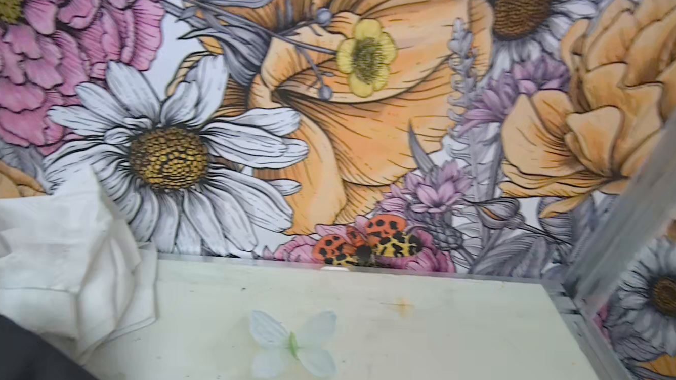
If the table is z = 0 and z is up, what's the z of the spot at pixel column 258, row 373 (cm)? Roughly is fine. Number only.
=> 0
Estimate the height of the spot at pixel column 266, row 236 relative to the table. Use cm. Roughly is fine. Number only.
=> 2
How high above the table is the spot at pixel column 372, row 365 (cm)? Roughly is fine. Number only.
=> 0
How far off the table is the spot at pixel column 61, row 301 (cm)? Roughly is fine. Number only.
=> 6
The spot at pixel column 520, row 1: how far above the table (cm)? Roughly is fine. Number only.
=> 30
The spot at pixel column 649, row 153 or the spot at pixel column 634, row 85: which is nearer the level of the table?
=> spot at pixel column 649, row 153
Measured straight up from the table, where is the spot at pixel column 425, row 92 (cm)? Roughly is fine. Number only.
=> 22
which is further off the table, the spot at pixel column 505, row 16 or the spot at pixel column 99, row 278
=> spot at pixel column 505, row 16
